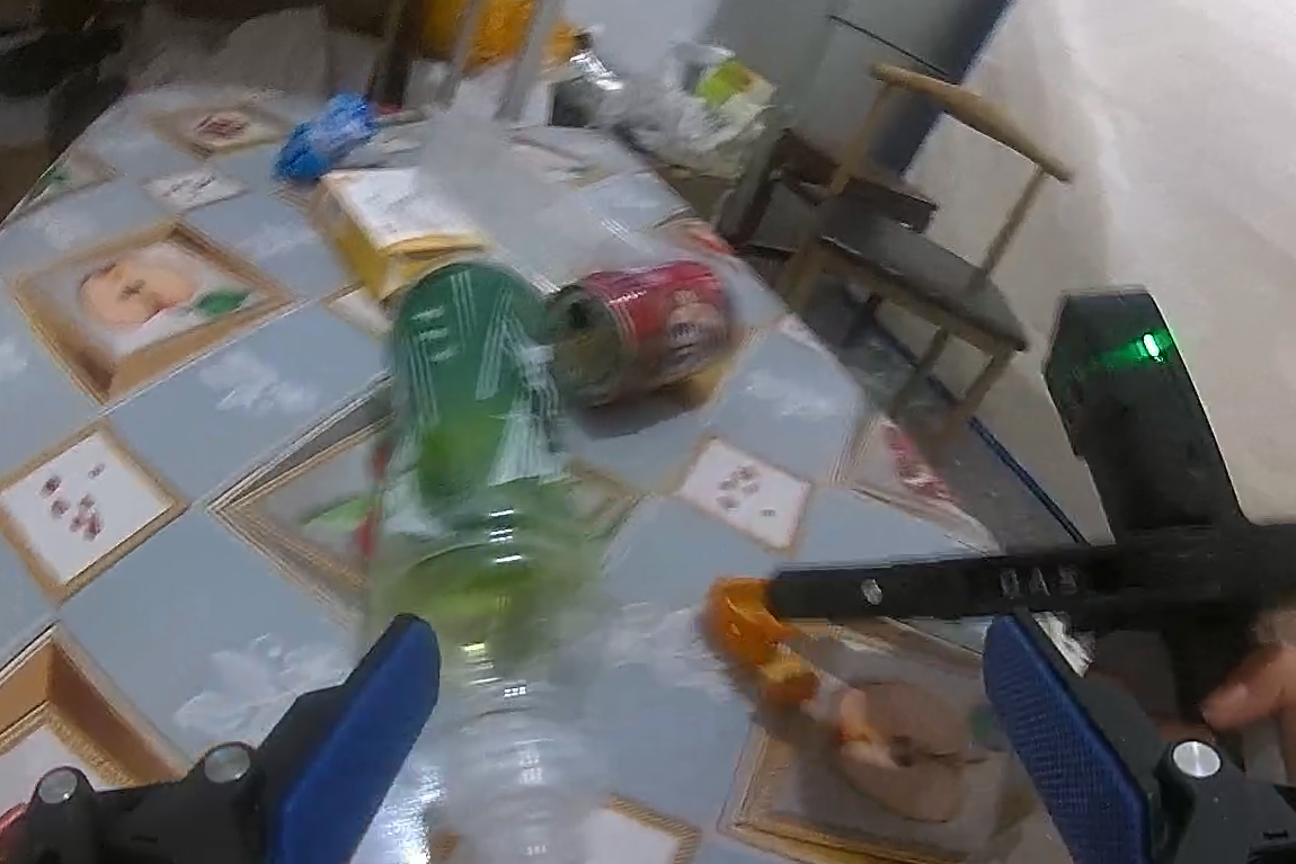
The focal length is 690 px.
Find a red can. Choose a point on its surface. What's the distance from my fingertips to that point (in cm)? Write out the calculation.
Where the fingertips would meet: pixel (712, 611), depth: about 13.1 cm
Red can: pixel (655, 323), depth: about 31.5 cm
Ahead = object depth - fingertip depth = 31.5 - 13.1 = 18.4 cm
Right of the fingertips: about -2.7 cm
Down from the fingertips: about -8.4 cm
Total distance = sqrt(ahead^2 + right^2 + down^2) = sqrt(18.4^2 + (-2.7)^2 + (-8.4)^2) = 20.4 cm
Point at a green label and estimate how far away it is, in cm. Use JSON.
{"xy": [470, 362], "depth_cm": 22.3}
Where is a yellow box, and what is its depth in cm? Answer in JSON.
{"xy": [396, 222], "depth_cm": 34.6}
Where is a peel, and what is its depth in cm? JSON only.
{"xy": [756, 633], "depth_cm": 24.6}
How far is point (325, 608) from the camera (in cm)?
19.5
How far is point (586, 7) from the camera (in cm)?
185.4
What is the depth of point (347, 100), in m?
0.432
